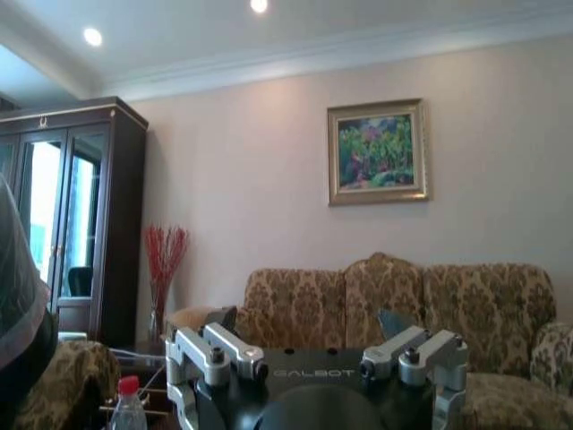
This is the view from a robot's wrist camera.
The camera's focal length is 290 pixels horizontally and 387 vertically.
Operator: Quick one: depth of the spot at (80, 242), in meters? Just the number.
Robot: 2.44
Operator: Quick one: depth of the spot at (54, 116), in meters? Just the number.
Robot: 2.56
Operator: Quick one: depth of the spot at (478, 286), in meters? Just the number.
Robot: 1.88
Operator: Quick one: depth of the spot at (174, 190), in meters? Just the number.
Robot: 2.75
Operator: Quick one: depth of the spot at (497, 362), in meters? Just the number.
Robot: 1.73
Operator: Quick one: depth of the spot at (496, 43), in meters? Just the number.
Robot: 2.38
